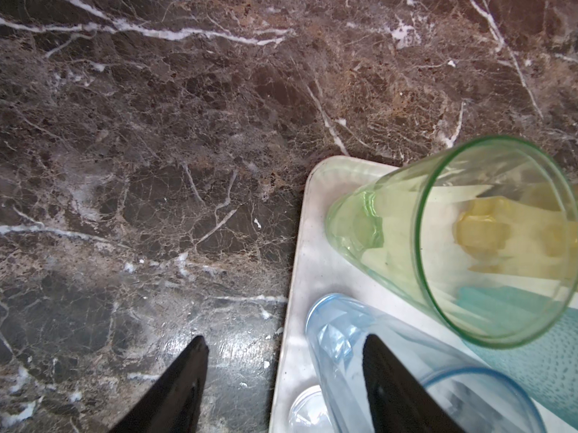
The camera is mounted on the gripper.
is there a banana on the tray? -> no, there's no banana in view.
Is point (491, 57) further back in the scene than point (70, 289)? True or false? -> true
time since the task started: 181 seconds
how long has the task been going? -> 181 seconds
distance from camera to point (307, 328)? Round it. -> 9 inches
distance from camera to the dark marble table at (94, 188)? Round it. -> 8 inches
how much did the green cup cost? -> can't tell from the photo
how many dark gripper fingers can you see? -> there are two dark gripper fingers.
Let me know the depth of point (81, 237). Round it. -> 8 inches
